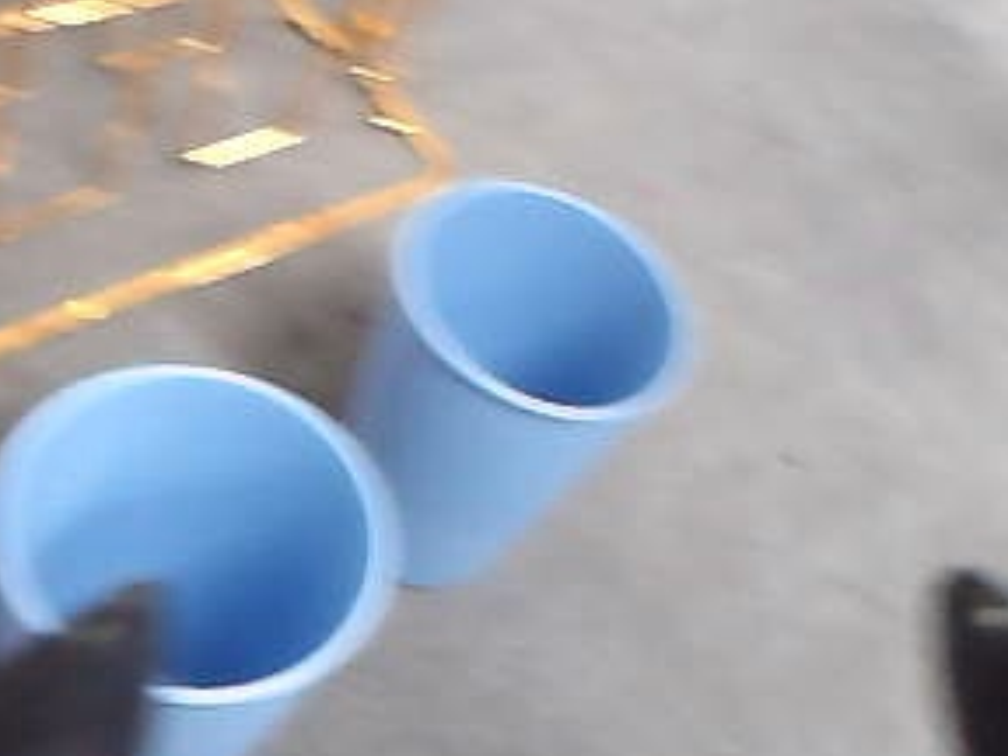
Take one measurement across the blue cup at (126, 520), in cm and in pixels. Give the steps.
True span ≈ 8.3 cm
Edges: (24, 416), (300, 699)
Span in the image = √((300 - 24)² + (699 - 416)²) = 395 px
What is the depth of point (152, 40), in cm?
59.6
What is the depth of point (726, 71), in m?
0.737
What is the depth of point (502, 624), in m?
0.485
